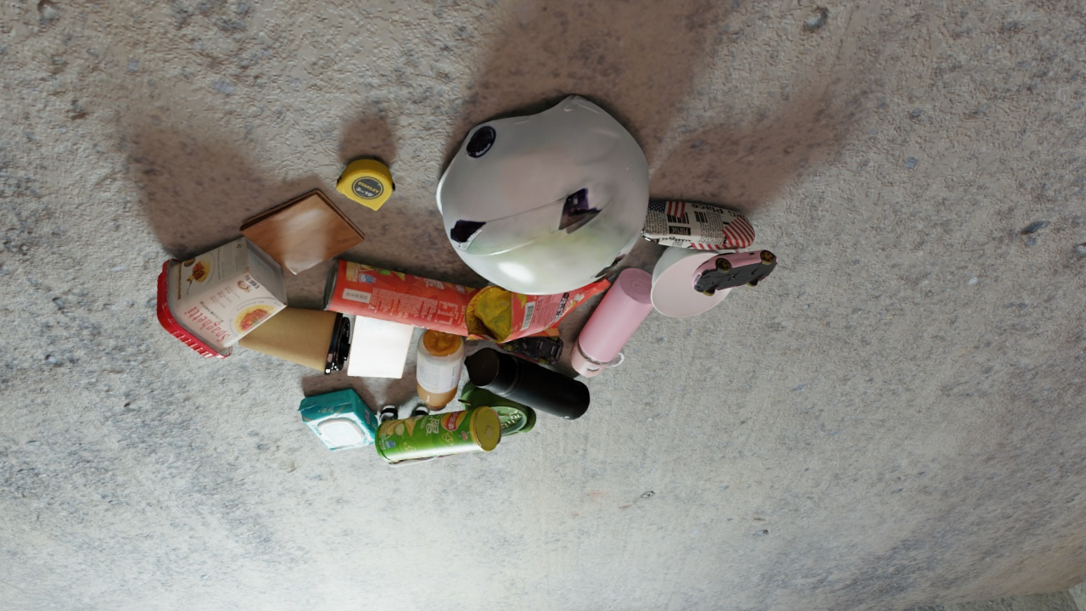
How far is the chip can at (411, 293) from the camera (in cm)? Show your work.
Edge pixels: (327, 283), (465, 311)
Real size parallel to the image plane ~ 18.8 cm
Size in pixels = sqrt((465 - 327)**2 + (311 - 283)**2) = 141 px
Focal length ~ 780 px
Depth = focal length * real size / size in pixels = 780 * 18.8 / 141 = 104.0 cm
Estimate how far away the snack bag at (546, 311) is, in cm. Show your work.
Edge pixels: (471, 299), (605, 289)
Real size parallel to the image plane ~ 18.3 cm
Size in pixels = sqrt((605 - 471)**2 + (299 - 289)**2) = 134 px
Depth = focal length * real size / size in pixels = 780 * 18.3 / 134 = 106.5 cm
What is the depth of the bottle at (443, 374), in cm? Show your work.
Edge pixels: (444, 332), (430, 410)
Real size parallel to the image plane ~ 12.1 cm
Size in pixels = sqrt((444 - 430)**2 + (410 - 332)**2) = 79 px
Depth = focal length * real size / size in pixels = 780 * 12.1 / 79 = 119.5 cm
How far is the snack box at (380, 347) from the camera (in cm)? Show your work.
Edge pixels: (384, 320), (374, 377)
Real size parallel to the image plane ~ 8.6 cm
Size in pixels = sqrt((384 - 374)**2 + (377 - 320)**2) = 58 px
Depth = focal length * real size / size in pixels = 780 * 8.6 / 58 = 115.7 cm
